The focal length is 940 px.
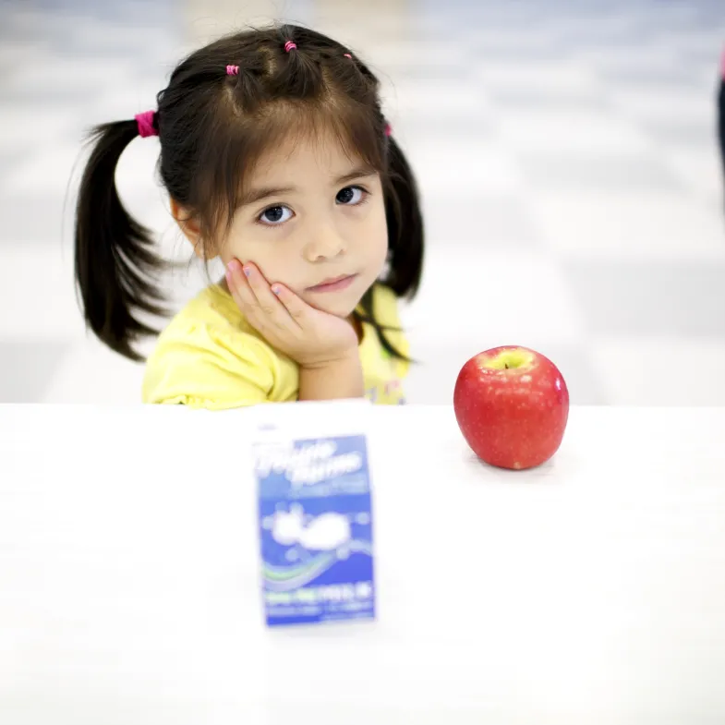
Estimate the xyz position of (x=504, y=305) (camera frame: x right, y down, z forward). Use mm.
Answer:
(396, -160, 2617)

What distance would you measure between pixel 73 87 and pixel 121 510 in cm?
409

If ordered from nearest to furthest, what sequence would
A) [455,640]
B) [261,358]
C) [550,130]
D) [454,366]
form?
[455,640]
[261,358]
[454,366]
[550,130]

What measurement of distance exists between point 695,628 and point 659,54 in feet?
17.1

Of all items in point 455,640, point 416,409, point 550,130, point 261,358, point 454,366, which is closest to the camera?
point 455,640

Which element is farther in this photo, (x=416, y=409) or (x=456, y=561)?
(x=416, y=409)

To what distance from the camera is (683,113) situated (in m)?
4.24

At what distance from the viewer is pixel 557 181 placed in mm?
3463

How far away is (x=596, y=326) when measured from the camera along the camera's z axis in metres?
2.52

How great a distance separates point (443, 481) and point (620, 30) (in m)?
5.85

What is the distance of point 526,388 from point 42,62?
479 cm

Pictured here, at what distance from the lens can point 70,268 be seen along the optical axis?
9.27 ft

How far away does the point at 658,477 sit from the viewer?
868 mm

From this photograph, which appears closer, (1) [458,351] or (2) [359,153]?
(2) [359,153]

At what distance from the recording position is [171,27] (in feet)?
19.0

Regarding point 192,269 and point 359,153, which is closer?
point 359,153

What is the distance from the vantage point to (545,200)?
330 cm

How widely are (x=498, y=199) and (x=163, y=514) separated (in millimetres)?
2661

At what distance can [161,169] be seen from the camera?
1239 mm

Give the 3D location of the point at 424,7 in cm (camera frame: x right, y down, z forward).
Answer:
(45, -257, 680)

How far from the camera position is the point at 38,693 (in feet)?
2.10

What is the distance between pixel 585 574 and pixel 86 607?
0.39m

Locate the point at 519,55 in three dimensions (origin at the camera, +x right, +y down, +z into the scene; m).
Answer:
(0.88, -1.72, 5.27)
